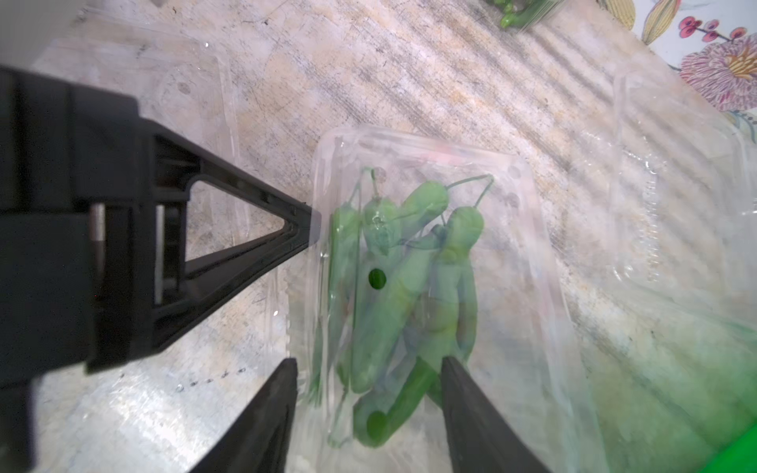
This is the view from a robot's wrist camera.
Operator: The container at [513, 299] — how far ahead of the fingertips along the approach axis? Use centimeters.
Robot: 10.6 cm.
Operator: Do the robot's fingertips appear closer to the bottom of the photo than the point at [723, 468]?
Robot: No.
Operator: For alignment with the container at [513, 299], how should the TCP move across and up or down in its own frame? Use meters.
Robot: 0.116 m right / 0.058 m down.
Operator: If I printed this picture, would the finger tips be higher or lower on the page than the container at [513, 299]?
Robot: Lower.
